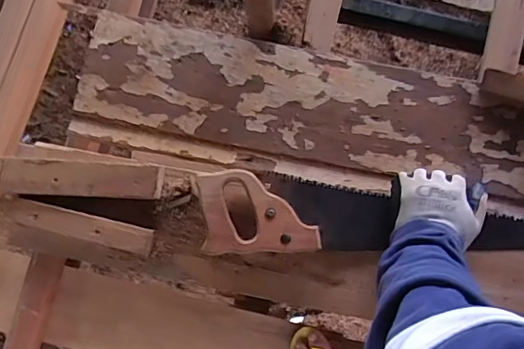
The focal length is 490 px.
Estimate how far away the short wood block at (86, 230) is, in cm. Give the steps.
Endpoints: (0, 204), (152, 242)
Real size ≈ 19.4 cm
Apparent size = sqrt((152 - 0)^2 + (242 - 204)^2) = 157 px
Distance = focal length * real size / apparent size = 490 * 19.4 / 157 = 60.5 cm
